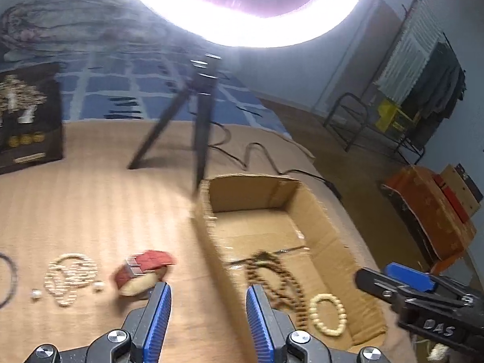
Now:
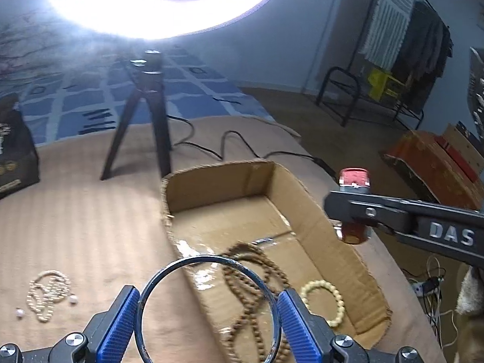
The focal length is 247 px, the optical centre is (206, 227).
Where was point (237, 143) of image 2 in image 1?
[260, 155]
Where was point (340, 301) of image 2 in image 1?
[343, 314]
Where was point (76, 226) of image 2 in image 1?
[103, 212]
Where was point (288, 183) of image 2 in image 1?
[309, 202]
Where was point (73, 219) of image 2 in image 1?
[99, 204]
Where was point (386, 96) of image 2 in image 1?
[392, 128]
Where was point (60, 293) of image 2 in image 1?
[84, 278]
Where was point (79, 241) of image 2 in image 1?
[105, 228]
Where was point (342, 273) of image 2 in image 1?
[348, 290]
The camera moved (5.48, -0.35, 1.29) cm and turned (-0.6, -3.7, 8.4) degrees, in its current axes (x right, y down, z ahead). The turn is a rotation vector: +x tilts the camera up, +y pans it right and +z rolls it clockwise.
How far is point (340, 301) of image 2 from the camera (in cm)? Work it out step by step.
In image 1: (343, 314)
Lens distortion: too large to triangulate
Depth ≈ 25.3 cm
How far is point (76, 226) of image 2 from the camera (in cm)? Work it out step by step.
In image 1: (103, 212)
Lens distortion: too large to triangulate
Depth ≈ 28.8 cm
